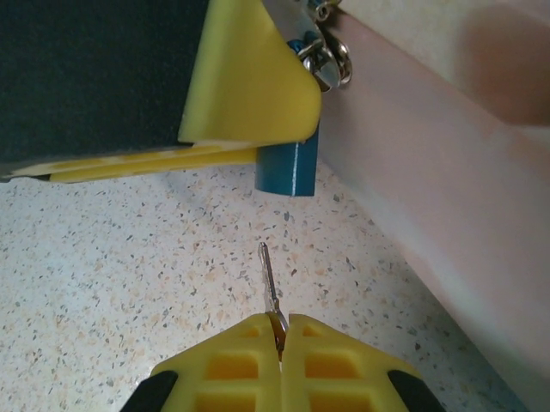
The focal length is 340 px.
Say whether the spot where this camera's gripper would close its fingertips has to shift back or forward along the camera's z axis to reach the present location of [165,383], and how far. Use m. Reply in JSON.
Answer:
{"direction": "back", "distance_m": 0.034}

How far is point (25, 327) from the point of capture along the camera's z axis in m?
0.19

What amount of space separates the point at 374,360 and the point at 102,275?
0.17 metres

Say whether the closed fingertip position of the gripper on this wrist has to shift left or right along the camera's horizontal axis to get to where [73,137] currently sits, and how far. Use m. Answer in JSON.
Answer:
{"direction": "left", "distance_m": 0.033}

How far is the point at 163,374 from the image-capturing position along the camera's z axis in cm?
6.2

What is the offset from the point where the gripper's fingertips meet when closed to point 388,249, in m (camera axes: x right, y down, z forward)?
(0.048, -0.017, 0.057)

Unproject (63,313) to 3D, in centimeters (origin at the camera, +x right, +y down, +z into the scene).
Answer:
(-12.2, 6.0, 19.0)

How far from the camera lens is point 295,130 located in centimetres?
7.9

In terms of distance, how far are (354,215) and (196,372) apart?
11.5cm

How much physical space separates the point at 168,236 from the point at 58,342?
0.08m

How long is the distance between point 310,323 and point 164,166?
0.180ft

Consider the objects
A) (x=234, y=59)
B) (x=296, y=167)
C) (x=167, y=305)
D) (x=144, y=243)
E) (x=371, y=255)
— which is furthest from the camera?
(x=144, y=243)

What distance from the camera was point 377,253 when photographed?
15.0 cm

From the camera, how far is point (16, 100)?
48 millimetres

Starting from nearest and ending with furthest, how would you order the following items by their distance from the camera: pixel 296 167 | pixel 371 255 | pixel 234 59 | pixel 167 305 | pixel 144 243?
pixel 234 59 < pixel 296 167 < pixel 371 255 < pixel 167 305 < pixel 144 243

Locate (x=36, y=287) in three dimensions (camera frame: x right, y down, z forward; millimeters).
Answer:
(-148, 48, 205)

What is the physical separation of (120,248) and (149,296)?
0.128 ft

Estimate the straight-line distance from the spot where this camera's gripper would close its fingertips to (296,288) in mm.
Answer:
63

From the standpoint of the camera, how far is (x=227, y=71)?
0.200 ft

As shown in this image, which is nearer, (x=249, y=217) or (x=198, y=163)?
(x=198, y=163)

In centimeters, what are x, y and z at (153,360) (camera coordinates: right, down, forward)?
(-5.9, 7.3, 16.1)

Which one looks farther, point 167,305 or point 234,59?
point 167,305

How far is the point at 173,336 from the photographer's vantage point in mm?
164

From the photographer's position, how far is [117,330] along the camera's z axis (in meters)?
0.17

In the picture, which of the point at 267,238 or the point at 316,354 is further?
the point at 267,238

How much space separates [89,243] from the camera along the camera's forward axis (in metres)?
0.21

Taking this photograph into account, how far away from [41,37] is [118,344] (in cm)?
16.1
